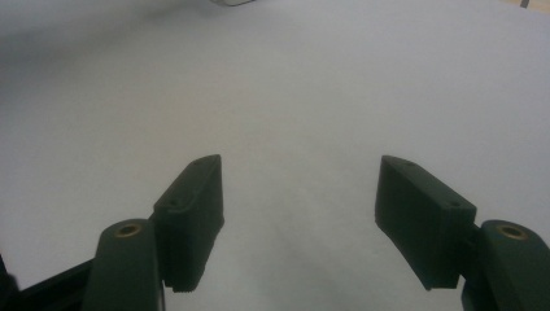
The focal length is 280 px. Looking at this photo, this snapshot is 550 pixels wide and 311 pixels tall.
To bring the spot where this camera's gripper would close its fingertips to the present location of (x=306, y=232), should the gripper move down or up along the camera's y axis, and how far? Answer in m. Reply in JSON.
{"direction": "down", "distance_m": 0.038}

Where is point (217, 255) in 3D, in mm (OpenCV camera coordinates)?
(-33, 58, 163)

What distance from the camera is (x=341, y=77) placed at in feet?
0.820

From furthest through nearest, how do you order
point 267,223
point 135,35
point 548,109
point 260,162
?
point 135,35 → point 548,109 → point 260,162 → point 267,223

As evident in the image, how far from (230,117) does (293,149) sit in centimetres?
6.0

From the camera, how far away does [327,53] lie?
26.9 cm

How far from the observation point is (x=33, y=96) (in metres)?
0.246

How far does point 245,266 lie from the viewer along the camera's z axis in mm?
159

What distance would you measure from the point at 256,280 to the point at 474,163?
167 millimetres

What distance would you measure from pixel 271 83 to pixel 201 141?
0.083 m

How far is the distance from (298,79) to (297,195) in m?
0.114

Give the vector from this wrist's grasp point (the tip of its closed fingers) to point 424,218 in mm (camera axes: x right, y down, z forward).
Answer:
(33, 9, -35)

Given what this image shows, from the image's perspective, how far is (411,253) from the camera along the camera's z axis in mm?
84

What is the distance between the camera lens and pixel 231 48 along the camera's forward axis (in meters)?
0.279

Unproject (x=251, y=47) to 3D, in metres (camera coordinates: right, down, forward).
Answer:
(-0.023, -0.108, 0.279)

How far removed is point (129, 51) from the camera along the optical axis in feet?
0.925

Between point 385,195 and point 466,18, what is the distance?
1.007ft

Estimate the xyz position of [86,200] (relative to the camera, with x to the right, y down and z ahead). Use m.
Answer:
(-0.125, 0.029, 0.186)

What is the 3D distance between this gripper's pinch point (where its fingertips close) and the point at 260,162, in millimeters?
90

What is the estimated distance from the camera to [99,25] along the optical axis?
0.311 m

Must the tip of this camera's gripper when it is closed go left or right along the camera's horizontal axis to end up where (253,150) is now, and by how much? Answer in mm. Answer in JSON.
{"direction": "left", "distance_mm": 24}

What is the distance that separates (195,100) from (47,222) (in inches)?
5.22

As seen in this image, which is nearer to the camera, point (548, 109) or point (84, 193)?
point (84, 193)

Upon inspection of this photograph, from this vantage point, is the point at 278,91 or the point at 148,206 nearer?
the point at 148,206

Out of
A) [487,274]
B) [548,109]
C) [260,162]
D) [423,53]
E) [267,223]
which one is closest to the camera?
[487,274]

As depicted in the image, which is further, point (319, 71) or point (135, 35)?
point (135, 35)

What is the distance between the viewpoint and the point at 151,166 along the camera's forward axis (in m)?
0.200
